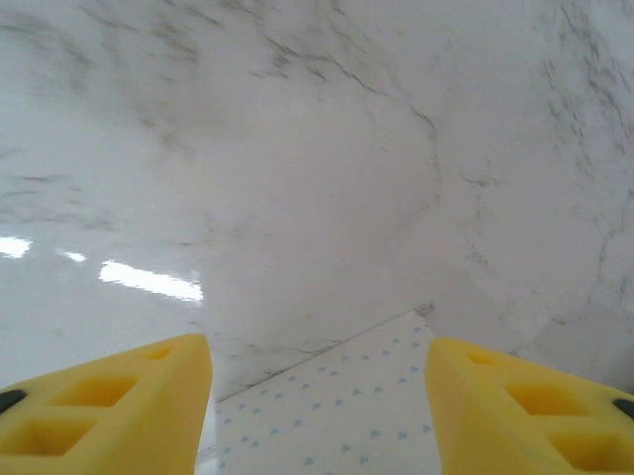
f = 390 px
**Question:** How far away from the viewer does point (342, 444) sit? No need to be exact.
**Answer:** About 14 centimetres.

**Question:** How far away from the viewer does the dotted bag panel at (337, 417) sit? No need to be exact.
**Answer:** About 15 centimetres.

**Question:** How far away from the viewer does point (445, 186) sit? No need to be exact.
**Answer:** About 17 centimetres.

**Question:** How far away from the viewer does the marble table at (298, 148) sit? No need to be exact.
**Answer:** About 15 centimetres.

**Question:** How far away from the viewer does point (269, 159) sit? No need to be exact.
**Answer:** About 15 centimetres.

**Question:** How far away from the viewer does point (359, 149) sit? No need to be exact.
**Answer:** About 15 centimetres.

